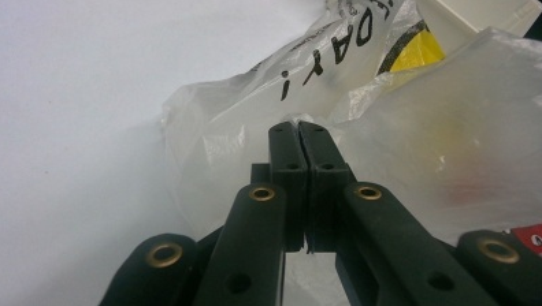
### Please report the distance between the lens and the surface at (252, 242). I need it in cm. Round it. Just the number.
6

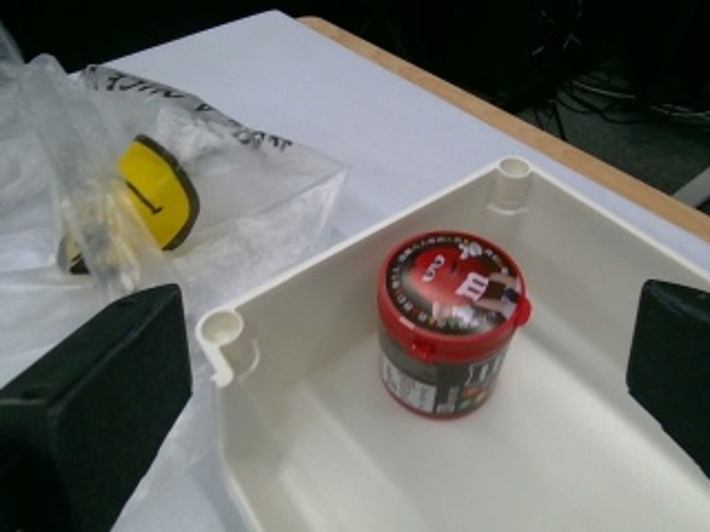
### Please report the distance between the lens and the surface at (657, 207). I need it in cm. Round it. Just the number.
36

